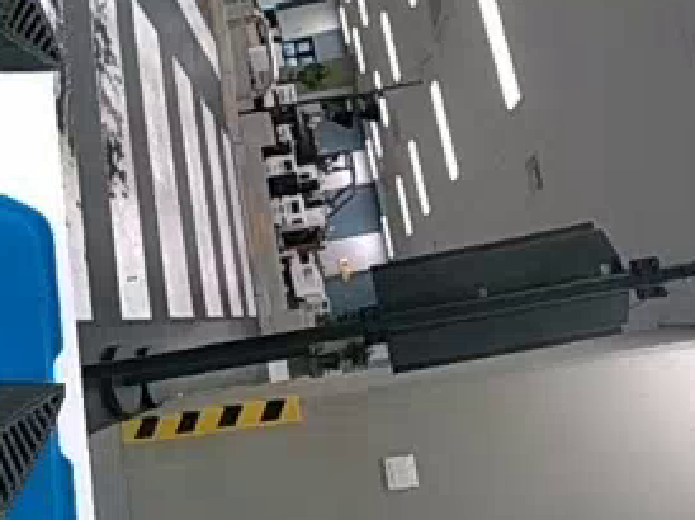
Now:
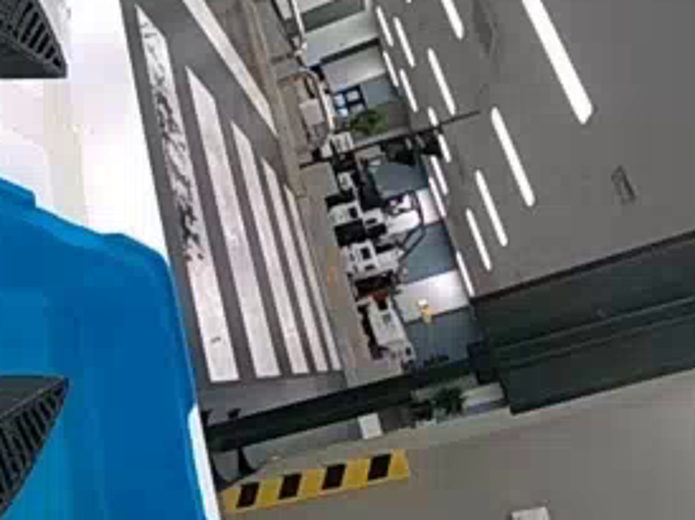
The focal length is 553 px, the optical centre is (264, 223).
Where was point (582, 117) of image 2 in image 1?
[509, 104]
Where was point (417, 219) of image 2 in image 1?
[349, 179]
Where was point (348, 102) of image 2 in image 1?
[298, 53]
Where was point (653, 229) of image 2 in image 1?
[553, 217]
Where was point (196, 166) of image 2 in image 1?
[130, 101]
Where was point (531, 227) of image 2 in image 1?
[451, 200]
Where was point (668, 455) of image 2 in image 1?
[521, 417]
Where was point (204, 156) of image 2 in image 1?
[140, 91]
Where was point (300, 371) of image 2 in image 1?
[215, 315]
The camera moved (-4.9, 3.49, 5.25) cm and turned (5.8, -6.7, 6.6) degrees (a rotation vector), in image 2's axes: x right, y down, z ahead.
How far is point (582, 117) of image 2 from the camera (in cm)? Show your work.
Same point in image 1: (509, 104)
Lens distortion: small
With the camera's turn undone = (509, 104) rotated by (-5.8, 6.7, -6.6) degrees = (572, 124)
Shift in x = 572 - 582 = -10 px
Pixels from centre = 572 - 264 = 308 px
Depth = (focal length · move right - pixels from centre · move ahead) / shift = (553 · (-4.9) - 308 · 5.25) / (-10) = (-2709.7 - 1617) / (-10) = -4326.7 / (-10) = 432.7 cm
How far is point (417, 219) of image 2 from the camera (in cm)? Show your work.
Same point in image 1: (349, 179)
Lens distortion: small
With the camera's turn undone = (349, 179) rotated by (-5.8, 6.7, -6.6) degrees = (414, 221)
Shift in x = 414 - 417 = -3 px, too small to triangulate
Depth ≈ 1083.5 cm
